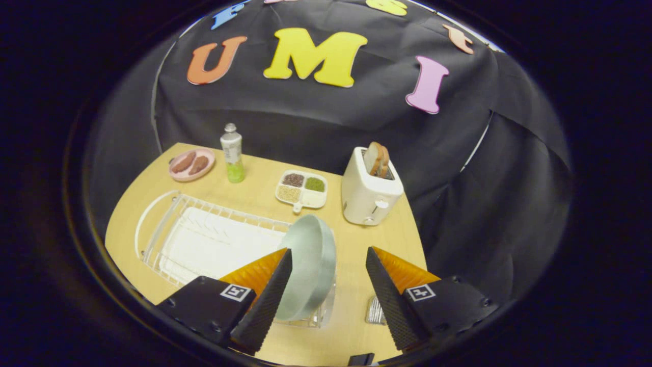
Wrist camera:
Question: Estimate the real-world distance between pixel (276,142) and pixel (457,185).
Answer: 37.0 inches

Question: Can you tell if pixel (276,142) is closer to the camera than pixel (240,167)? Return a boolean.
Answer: false

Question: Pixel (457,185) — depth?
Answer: 27.3 inches

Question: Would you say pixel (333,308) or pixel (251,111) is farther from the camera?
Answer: pixel (251,111)

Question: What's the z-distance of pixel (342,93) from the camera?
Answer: 19.9 inches

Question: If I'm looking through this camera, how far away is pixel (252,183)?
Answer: 20.9 inches

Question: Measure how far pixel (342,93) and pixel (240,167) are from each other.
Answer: 18.4 inches

